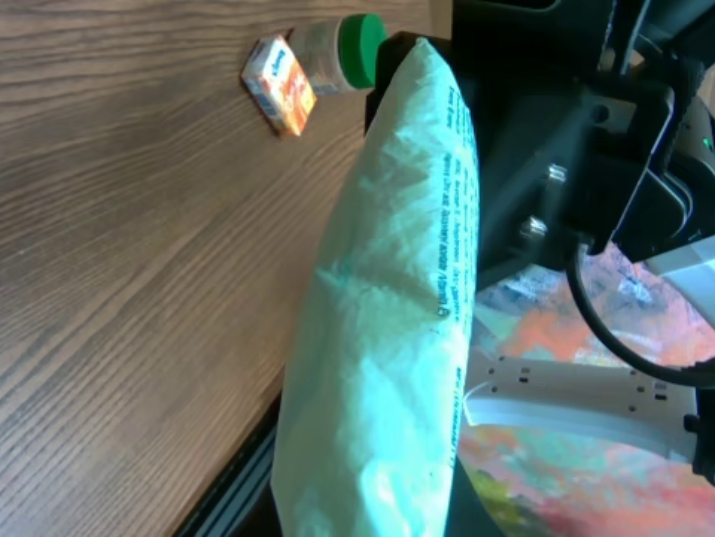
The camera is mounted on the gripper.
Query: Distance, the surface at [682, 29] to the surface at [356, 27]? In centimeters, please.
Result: 30.2 centimeters
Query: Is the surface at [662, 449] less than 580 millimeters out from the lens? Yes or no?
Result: yes
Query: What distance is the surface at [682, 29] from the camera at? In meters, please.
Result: 0.192 meters
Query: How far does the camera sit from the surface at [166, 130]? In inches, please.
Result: 13.8 inches
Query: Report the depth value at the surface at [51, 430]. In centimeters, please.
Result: 28.7 centimeters
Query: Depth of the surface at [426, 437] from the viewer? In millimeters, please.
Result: 63 millimeters
